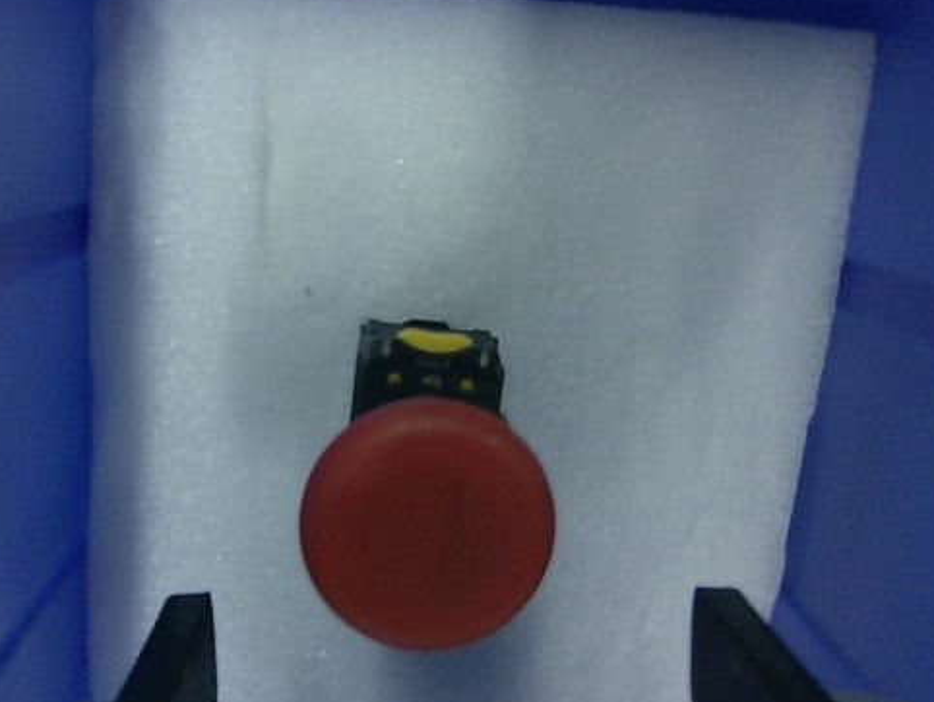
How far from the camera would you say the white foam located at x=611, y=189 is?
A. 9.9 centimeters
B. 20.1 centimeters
B.
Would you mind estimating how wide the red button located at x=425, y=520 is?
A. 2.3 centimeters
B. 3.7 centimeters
B.
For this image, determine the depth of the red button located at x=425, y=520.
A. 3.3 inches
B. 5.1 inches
B.
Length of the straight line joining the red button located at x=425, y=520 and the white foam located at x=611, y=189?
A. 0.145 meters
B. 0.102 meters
B.
